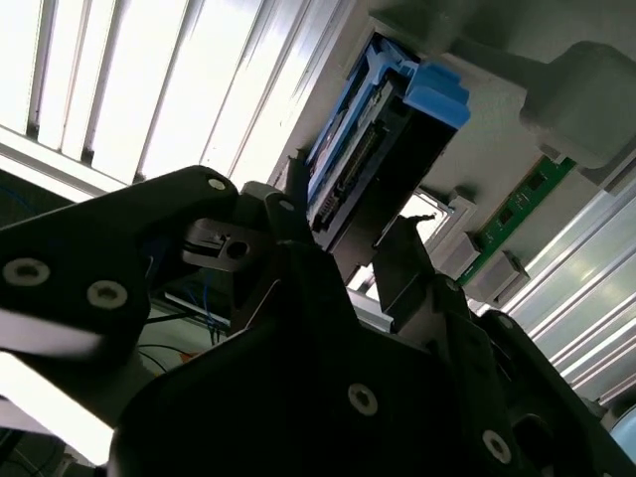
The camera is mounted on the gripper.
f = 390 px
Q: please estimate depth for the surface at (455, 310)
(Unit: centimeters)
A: 10.5
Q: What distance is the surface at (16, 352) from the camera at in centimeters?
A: 6.1
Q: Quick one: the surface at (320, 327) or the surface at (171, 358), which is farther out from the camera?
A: surface at (171, 358)
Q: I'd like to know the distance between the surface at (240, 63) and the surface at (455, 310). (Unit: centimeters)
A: 20.8
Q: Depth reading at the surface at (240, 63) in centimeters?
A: 24.6
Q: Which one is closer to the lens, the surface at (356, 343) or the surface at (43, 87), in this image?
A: surface at (356, 343)
